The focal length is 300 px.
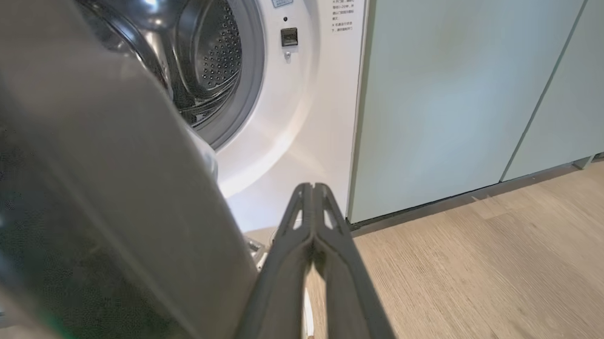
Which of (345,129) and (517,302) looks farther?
(517,302)

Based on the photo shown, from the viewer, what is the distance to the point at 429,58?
0.433 metres

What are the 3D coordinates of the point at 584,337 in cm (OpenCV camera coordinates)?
(54.0, 32.4, 53.5)

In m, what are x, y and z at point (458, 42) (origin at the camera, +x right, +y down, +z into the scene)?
(0.239, -0.195, 0.430)

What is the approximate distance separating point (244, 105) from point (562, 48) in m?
0.589

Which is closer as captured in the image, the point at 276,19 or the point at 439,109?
the point at 276,19

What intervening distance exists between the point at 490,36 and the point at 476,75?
68 millimetres

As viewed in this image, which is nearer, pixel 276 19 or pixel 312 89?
pixel 276 19

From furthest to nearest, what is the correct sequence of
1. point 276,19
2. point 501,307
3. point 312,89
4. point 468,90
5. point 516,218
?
point 516,218, point 501,307, point 468,90, point 312,89, point 276,19

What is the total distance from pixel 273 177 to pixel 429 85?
29.7 centimetres

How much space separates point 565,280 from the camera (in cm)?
62.0

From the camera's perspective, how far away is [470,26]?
0.419 meters

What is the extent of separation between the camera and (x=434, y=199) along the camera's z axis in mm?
692

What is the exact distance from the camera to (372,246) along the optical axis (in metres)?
0.711

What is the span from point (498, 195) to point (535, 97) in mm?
349

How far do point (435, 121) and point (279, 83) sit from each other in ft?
0.975

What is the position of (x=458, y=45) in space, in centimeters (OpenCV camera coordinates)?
(24.3, -19.1, 43.5)

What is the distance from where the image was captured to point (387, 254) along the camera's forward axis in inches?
27.22

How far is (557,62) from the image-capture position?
0.524m

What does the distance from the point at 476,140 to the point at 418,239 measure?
0.272 metres

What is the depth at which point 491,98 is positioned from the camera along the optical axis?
1.748 ft

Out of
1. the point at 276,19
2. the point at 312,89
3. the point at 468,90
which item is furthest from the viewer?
the point at 468,90

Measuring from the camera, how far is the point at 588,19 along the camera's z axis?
0.478 metres
